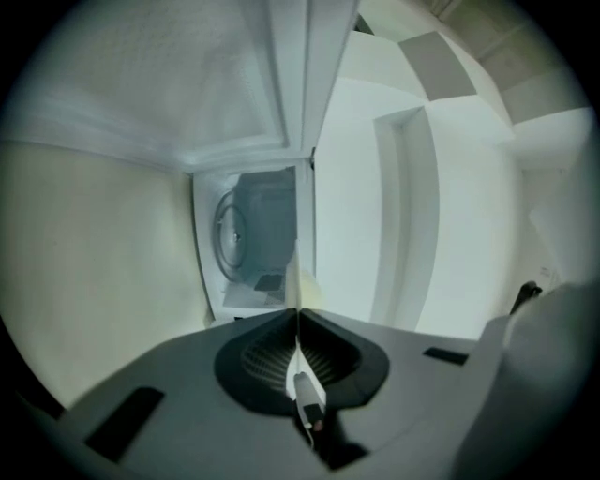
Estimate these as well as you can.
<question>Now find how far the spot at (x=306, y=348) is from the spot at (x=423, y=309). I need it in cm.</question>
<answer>63.9 cm</answer>
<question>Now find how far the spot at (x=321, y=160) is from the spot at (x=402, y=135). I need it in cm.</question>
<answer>42.0 cm</answer>
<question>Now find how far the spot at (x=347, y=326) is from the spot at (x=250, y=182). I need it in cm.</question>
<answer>42.6 cm</answer>
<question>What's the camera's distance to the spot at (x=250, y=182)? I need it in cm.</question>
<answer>39.3 cm</answer>
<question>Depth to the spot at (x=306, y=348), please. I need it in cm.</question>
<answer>9.4 cm</answer>
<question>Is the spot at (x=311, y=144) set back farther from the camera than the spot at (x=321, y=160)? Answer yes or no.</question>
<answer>no</answer>
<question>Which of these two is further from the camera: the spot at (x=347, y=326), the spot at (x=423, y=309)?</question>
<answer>the spot at (x=423, y=309)</answer>
